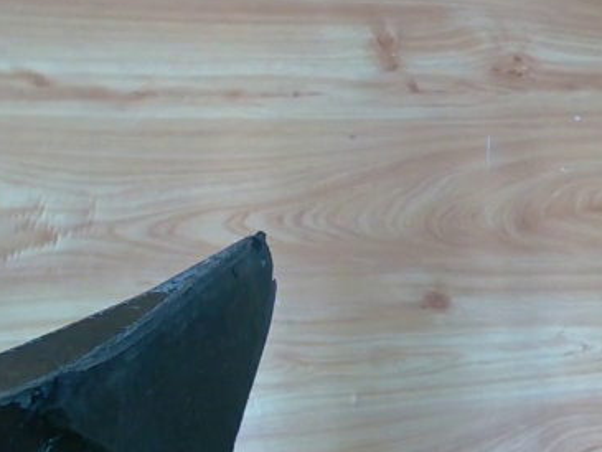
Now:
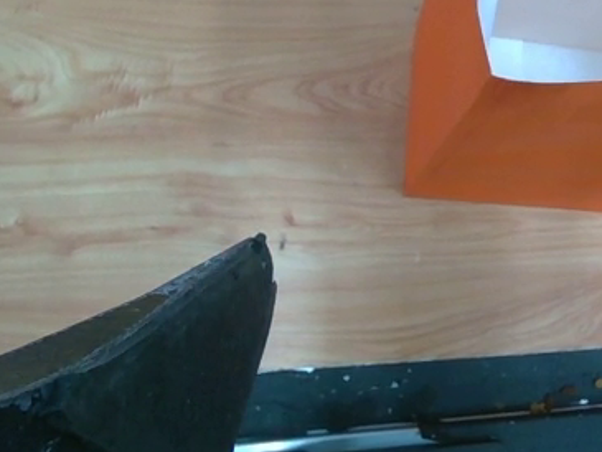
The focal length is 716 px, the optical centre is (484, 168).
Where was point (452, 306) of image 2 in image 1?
[391, 448]
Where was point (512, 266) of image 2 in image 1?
[453, 402]
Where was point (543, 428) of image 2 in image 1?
out of view
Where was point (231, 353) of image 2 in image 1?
on the gripper
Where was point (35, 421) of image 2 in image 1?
on the gripper
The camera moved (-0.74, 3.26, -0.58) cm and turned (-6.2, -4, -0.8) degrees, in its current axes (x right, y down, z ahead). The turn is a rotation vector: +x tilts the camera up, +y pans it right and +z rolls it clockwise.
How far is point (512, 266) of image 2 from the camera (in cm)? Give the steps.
Match in image 1: (453, 402)
Lens distortion: small
Without the rotation = (453, 402) rotated by (6.2, 4, 0.8) degrees = (501, 319)
Shift in y = 319 - 266 = 53 px
Pixels from centre = 319 - 168 = 151 px
Depth = (focal length * move down - pixels from centre * move ahead) / shift = (716 * 3.26 - 151 * (-0.58)) / 53 = (2334.16 - (-87.58)) / 53 = 2421.74 / 53 = 45.7 cm
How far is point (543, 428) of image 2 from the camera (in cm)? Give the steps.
Match in image 1: out of view, so can't triangulate
Estimated depth ~ 43.8 cm
